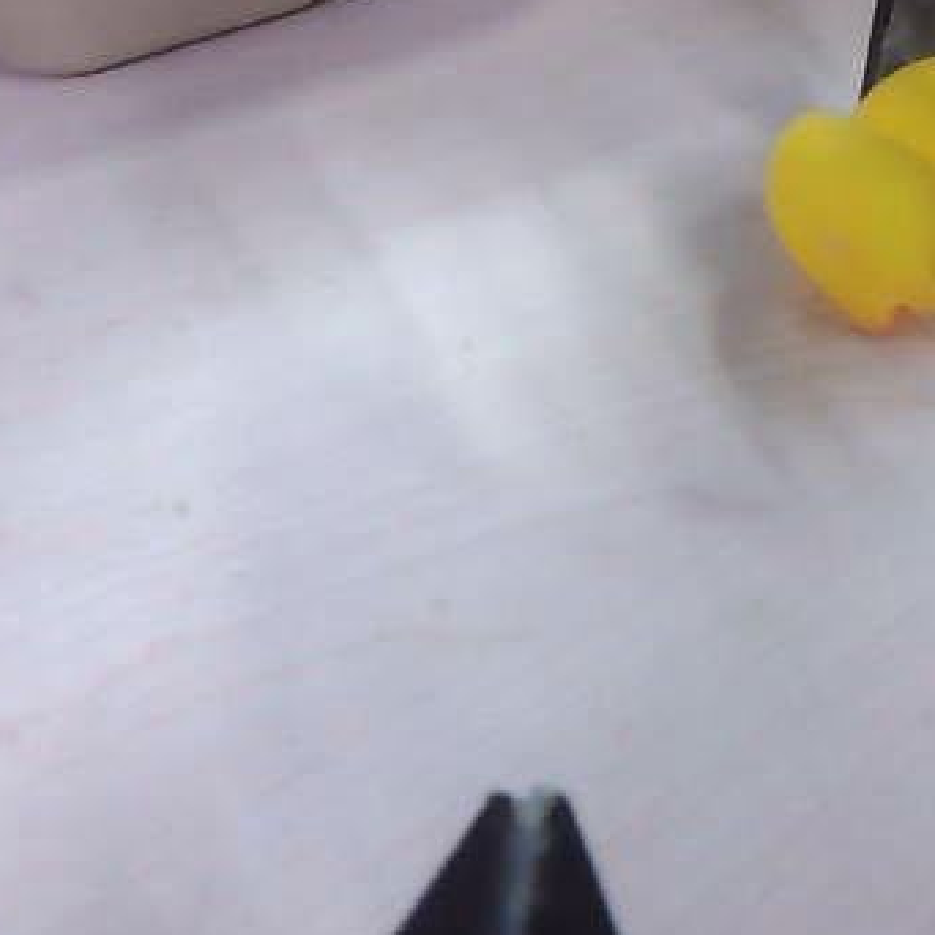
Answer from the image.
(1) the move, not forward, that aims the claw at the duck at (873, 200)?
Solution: right: 4.3 centimetres, then up: 0.2 centimetres
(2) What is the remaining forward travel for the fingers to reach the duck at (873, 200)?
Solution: 12.2 centimetres
